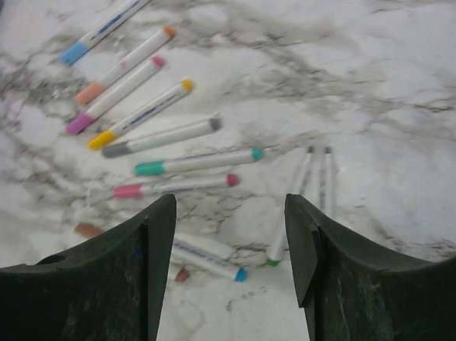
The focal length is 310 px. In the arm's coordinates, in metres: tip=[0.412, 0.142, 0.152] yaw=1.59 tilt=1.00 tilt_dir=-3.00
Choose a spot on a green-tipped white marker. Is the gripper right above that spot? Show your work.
Green-tipped white marker: pixel (276, 249)
Where the gripper would land: (262, 196)
Gap right in the image ~ 0.012 m
Gap up in the image ~ -0.046 m
Image right, in the arm's axes = (cos(yaw), sin(yaw)) = (cos(1.59), sin(1.59)) = (-0.019, 1.000)
Image up, in the arm's axes = (-sin(yaw), cos(yaw)) = (-1.000, -0.019)
Move = gap right * image right + gap up * image up = 0.012 * (-0.019, 1.000) + (-0.046) * (-1.000, -0.019) = (0.046, 0.013) m
New position = tip + move = (0.412, 0.142) + (0.046, 0.013) = (0.458, 0.155) m
Length of the move = sqrt(0.046**2 + 0.013**2) = 0.048 m
Lined up (within 0.02 m)? 0.048 >= 0.02, so no
